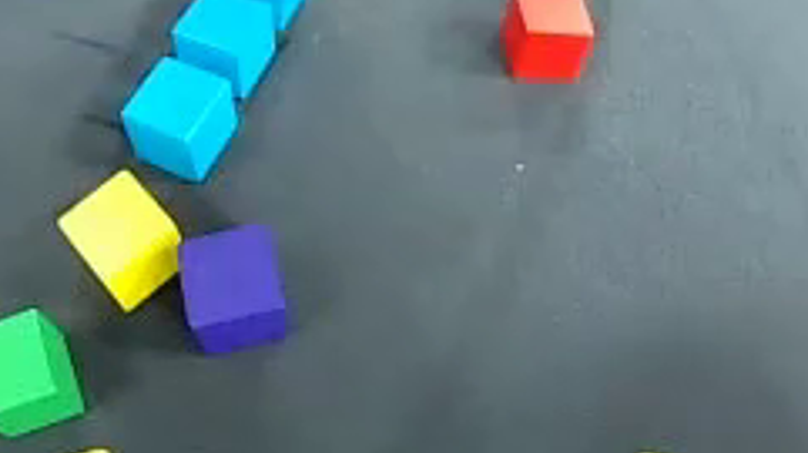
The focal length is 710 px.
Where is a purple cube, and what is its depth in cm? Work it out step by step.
Pixel: (229, 273)
Opposite edges: (187, 299), (279, 280)
Apparent size = √((279 - 187)² + (299 - 280)²) = 94 px
Physical size ≈ 2.9 cm
Depth = focal length × physical size / apparent size = 710 × 2.9 / 94 = 21.9 cm
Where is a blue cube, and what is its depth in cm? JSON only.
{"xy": [179, 122], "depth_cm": 24.1}
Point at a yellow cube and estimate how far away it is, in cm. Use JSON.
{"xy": [125, 239], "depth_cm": 21.9}
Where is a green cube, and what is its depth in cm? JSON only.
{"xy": [15, 360], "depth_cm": 19.7}
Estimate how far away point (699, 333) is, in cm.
24.4
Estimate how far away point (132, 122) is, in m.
0.244
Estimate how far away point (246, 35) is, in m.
0.265
